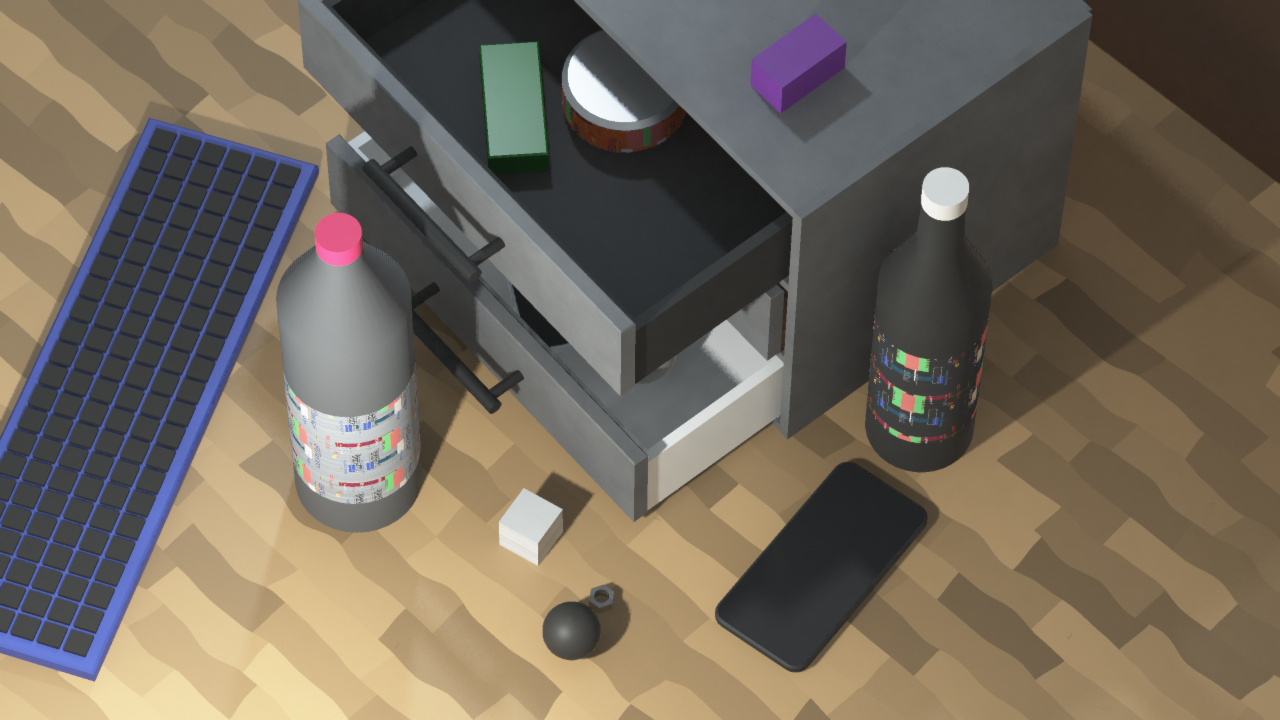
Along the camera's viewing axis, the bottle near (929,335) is 321cm out.
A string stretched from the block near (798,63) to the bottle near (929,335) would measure 20cm.
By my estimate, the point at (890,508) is 334cm from the camera.
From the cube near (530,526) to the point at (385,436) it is 13cm.
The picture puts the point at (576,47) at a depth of 327cm.
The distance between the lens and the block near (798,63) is 316cm.
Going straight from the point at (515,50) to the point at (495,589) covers 37cm.
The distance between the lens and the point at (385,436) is 324cm.
